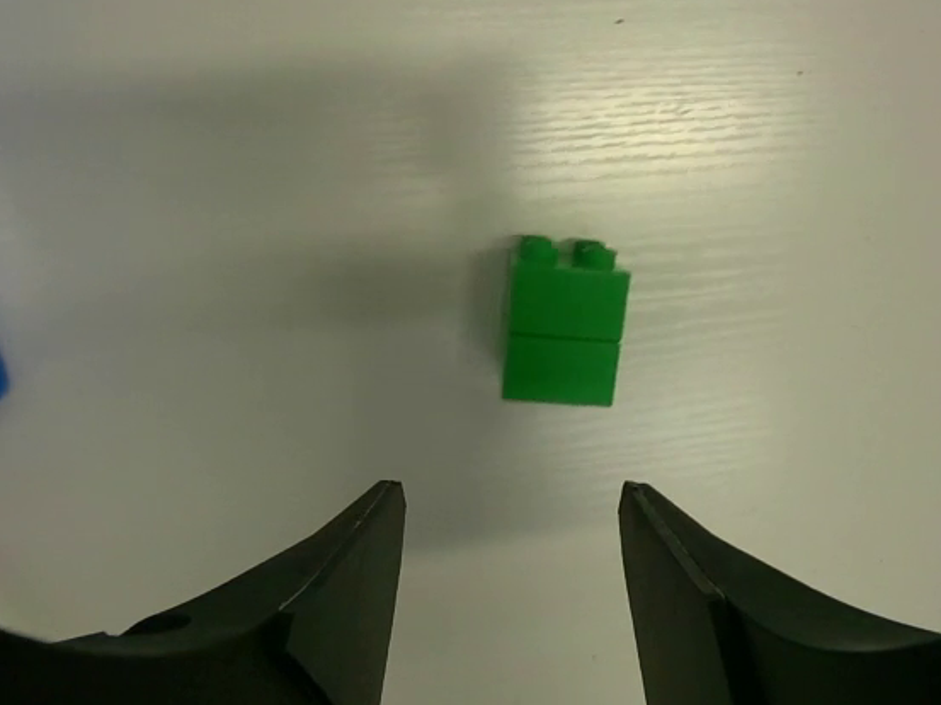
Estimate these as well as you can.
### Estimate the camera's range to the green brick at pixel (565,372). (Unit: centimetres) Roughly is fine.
around 19 cm

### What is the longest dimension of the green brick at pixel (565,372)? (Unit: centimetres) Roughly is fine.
around 3 cm

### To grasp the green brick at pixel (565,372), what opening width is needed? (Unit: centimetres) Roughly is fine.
around 2 cm

